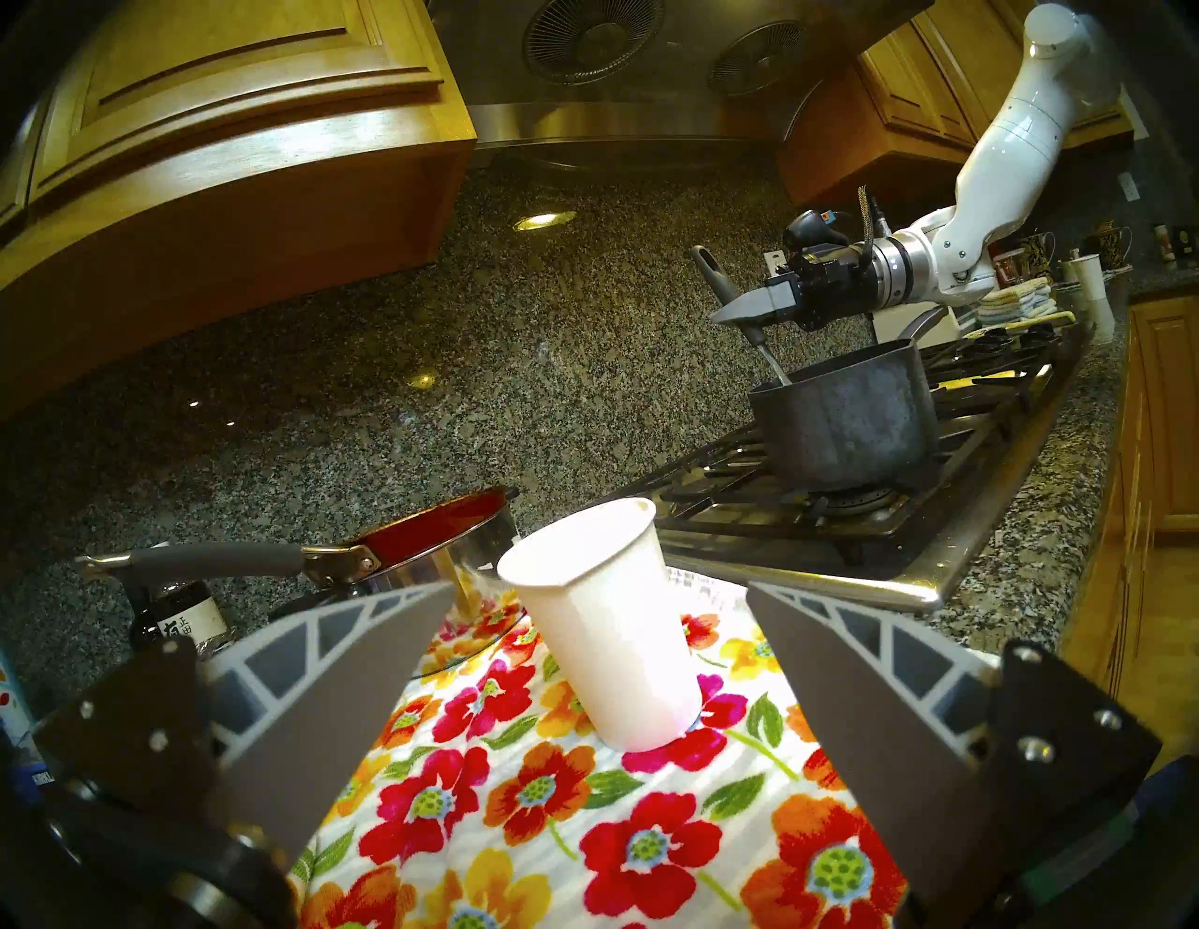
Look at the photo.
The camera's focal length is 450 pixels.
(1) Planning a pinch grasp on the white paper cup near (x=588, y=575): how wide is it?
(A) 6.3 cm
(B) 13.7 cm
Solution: (A)
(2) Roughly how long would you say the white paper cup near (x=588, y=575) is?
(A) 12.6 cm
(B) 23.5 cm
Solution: (A)
